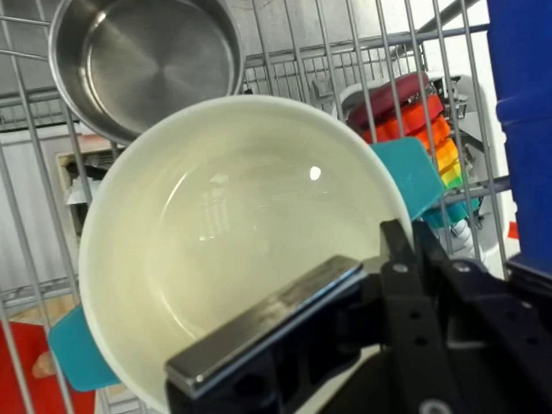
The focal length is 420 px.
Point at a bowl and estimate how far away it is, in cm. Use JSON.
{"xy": [238, 230], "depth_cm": 20.3}
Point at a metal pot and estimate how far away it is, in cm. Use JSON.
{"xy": [152, 64], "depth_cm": 24.6}
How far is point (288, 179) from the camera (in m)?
0.198
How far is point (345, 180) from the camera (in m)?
0.190
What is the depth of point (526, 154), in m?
0.279
